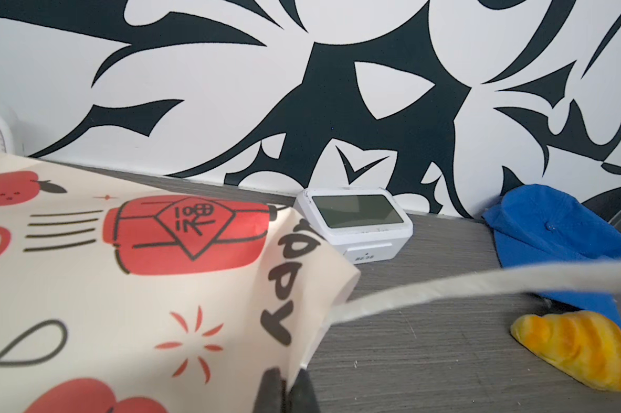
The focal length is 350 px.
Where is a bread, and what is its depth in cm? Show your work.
Pixel: (579, 341)
Opposite edges: (568, 374), (602, 315)
Size in the image = √((602 − 568)² + (374 − 315)²) = 68 px
Real size ≈ 6.8 cm
Distance = focal length × real size ÷ size in the image = 350 × 6.8 ÷ 68 = 35.0 cm
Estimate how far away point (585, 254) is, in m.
0.550
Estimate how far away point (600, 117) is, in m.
0.548
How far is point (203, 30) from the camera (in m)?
0.371
